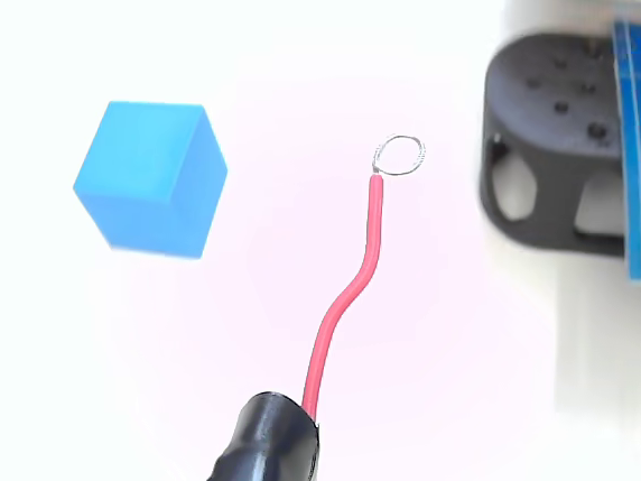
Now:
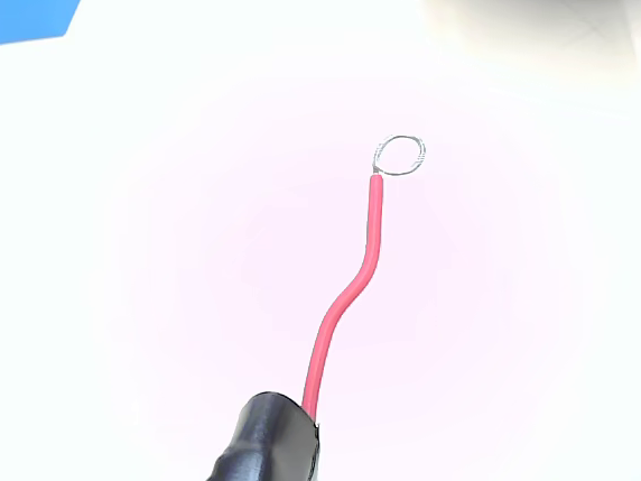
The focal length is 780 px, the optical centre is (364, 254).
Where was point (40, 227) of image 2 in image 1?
[172, 465]
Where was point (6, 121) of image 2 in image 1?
[124, 338]
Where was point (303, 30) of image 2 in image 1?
[433, 286]
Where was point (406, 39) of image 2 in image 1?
[532, 307]
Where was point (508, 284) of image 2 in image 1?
out of view
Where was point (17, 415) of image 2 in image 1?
out of view
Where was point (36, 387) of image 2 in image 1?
out of view
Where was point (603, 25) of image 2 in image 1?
out of view
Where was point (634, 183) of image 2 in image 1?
out of view
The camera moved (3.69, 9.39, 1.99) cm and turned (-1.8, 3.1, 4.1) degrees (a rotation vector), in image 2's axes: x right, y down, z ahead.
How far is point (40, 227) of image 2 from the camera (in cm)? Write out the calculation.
Match in image 1: (172, 465)
Lens distortion: too large to triangulate
Depth ≈ 27.6 cm
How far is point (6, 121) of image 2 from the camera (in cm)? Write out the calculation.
Match in image 1: (124, 338)
Lens distortion: too large to triangulate
Depth ≈ 30.2 cm
